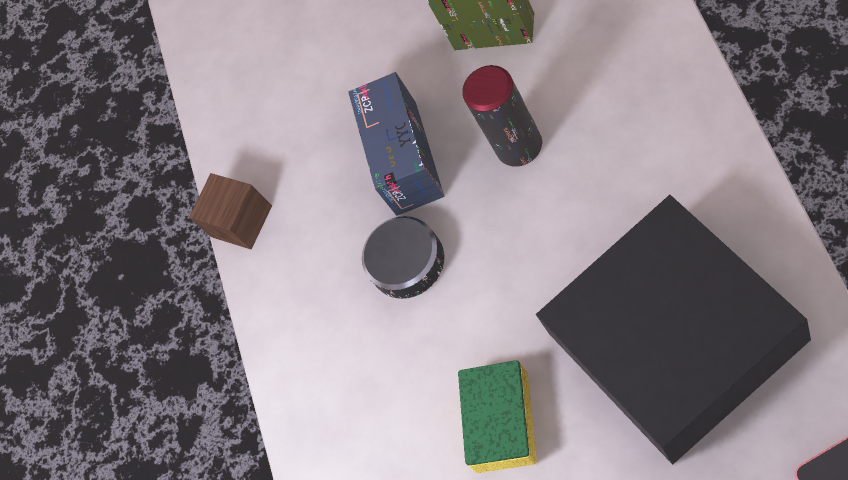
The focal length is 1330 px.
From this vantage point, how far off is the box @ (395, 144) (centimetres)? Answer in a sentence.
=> It's about 143 cm away.
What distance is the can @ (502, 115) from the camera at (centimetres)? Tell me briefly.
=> Close to 135 cm.
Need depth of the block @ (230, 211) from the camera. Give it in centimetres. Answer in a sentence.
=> Its depth is about 148 cm.
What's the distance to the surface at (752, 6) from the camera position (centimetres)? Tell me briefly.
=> Estimated at 213 cm.
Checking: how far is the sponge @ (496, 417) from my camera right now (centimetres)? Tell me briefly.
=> Roughly 130 cm.
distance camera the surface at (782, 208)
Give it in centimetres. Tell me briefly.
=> Depth: 134 cm.
